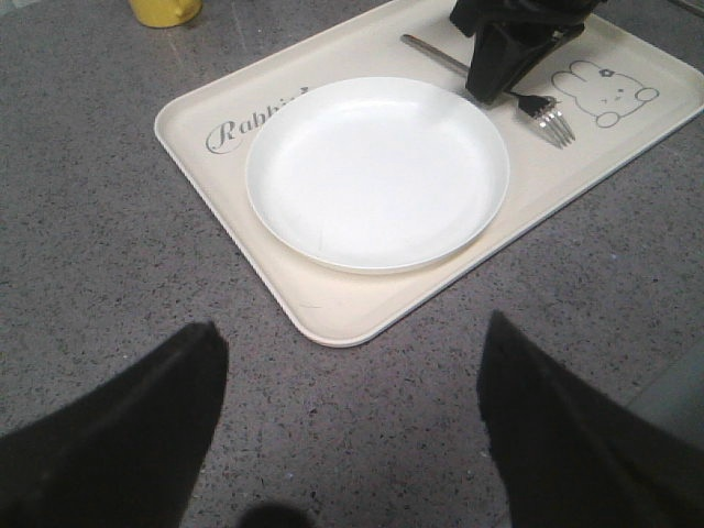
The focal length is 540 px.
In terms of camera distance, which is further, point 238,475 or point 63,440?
point 238,475

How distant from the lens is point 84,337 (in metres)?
0.331

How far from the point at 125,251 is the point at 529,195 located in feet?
0.918

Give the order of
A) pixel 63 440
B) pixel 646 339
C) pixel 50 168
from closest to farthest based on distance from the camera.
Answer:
pixel 63 440, pixel 646 339, pixel 50 168

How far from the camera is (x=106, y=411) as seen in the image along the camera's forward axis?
78 mm

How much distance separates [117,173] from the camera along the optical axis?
412 mm

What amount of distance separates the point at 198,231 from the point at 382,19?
277 millimetres

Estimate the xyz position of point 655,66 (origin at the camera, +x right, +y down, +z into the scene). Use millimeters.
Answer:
(249, -143, 448)

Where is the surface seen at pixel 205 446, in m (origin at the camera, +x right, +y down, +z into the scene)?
(-0.028, 0.040, 0.104)

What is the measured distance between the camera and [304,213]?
0.372m

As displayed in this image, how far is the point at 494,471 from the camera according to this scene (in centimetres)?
27.2

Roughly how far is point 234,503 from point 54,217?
244mm

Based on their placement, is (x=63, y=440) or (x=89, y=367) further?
(x=89, y=367)

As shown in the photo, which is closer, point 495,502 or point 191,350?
point 191,350

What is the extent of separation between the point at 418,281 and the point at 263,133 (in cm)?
16.2

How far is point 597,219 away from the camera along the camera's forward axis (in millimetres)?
363

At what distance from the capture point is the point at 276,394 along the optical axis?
0.303 m

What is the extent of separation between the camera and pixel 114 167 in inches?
16.39

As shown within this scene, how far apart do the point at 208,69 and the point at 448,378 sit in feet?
1.129

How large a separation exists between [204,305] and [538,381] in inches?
10.94

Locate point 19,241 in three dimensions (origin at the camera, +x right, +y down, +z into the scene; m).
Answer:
(-0.232, 0.001, 0.378)

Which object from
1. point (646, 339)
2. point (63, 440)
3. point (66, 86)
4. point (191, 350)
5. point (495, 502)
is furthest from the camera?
point (66, 86)

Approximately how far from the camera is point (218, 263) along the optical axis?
35.7cm
